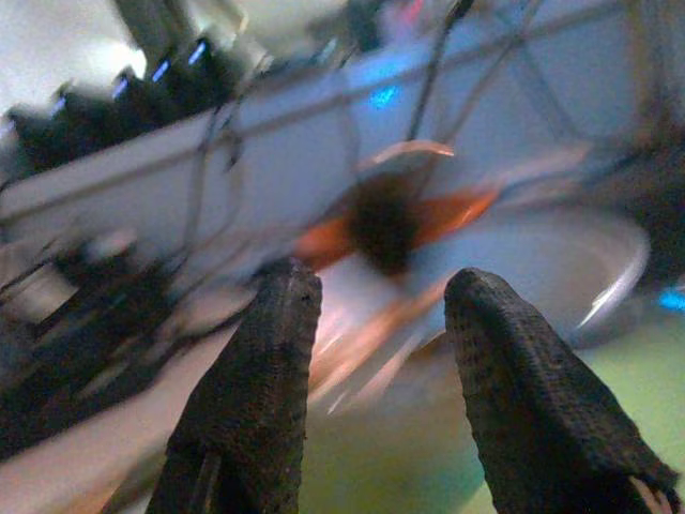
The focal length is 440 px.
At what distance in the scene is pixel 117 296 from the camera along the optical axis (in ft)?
1.69

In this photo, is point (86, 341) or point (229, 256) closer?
point (86, 341)

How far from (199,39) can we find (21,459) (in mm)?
525

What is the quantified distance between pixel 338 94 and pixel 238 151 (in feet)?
0.49

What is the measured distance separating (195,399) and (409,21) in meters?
0.61

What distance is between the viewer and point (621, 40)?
1.686ft

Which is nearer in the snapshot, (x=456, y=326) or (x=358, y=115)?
(x=456, y=326)

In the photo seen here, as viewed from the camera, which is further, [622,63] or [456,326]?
[622,63]

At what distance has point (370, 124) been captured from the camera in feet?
1.79

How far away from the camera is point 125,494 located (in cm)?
23.7

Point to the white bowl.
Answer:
[514,269]

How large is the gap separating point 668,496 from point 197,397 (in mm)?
64

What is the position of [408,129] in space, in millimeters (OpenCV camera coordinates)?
(81, -163, 545)

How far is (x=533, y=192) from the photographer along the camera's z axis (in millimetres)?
560

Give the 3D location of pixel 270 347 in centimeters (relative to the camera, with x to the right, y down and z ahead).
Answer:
(-1.2, 1.4, 6.9)

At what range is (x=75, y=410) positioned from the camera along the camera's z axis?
13.42 inches

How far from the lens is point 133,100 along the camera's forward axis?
61.7 cm

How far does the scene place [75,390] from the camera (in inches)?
13.55
